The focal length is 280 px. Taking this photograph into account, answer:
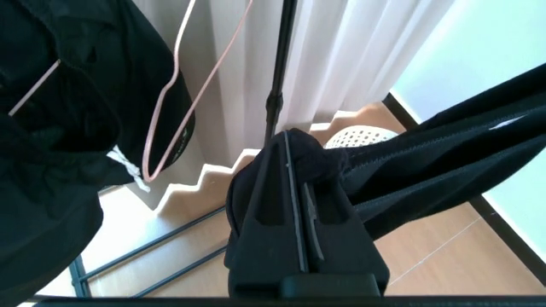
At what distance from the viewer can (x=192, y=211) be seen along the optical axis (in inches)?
51.21

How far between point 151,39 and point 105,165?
243 millimetres

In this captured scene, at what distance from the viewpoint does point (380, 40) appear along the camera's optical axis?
3.618ft

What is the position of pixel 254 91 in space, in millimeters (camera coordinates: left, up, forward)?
(67, 224, 1023)

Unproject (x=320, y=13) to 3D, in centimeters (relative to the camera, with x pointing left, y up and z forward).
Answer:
(-13.9, 41.1, 82.2)

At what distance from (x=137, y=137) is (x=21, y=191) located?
251 millimetres

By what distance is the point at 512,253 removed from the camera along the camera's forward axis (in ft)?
4.346

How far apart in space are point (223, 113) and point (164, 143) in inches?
14.11

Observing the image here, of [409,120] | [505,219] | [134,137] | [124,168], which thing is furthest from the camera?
[409,120]

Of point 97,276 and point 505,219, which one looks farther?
point 505,219

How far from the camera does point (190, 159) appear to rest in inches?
44.75

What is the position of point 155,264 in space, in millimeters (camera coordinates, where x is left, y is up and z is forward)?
(496, -473, 1175)

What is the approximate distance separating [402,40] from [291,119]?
579 mm

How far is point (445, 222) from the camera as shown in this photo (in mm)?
1383

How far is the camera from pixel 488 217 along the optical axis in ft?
4.545

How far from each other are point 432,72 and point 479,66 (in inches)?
8.42

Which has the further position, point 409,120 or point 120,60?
point 409,120

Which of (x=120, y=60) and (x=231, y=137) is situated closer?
(x=120, y=60)

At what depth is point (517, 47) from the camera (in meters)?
1.027

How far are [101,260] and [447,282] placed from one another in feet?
4.908

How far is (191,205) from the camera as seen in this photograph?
51.68 inches

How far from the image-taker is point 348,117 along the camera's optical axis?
65.07 inches

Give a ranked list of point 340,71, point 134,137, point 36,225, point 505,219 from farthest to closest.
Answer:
1. point 505,219
2. point 340,71
3. point 134,137
4. point 36,225
